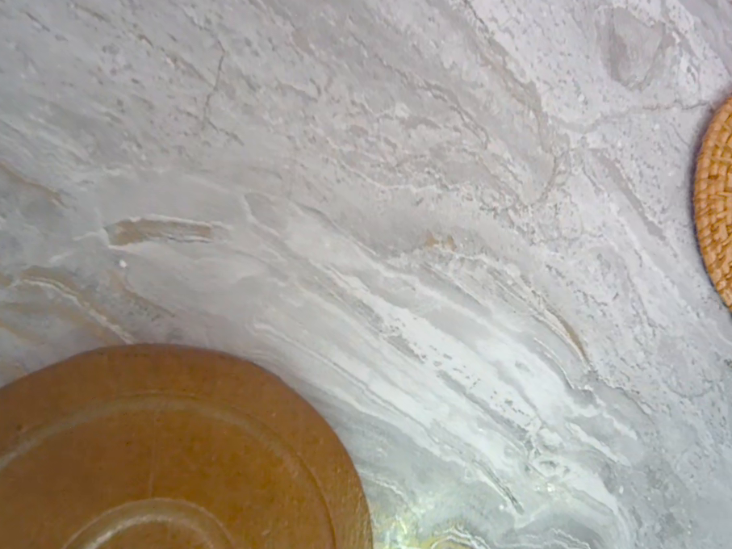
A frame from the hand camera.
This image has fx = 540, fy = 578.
I'd like the distance from the camera to pixel (160,15). In cm, please. A rough figure will do.
16
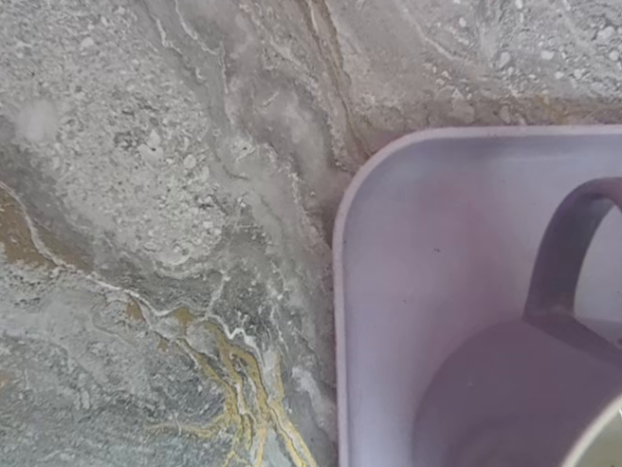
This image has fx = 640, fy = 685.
I'd like the distance from the camera to pixel (520,353). In cm, please. A rough figure will do.
18
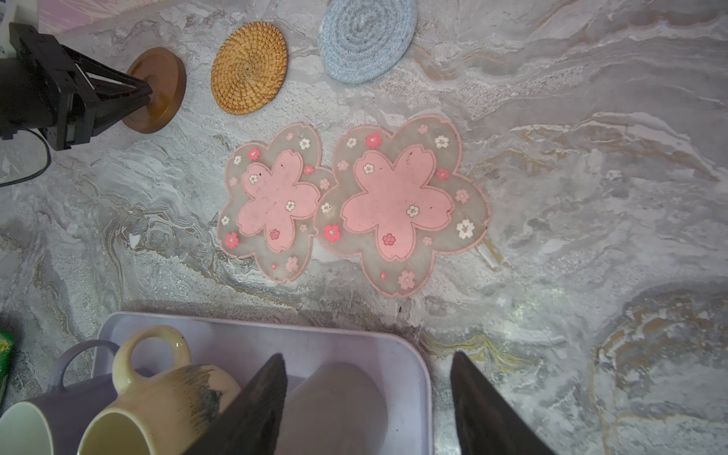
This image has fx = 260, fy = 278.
I'd like the distance from the camera to pixel (137,88). In cm, please. A rough figure will do.
32
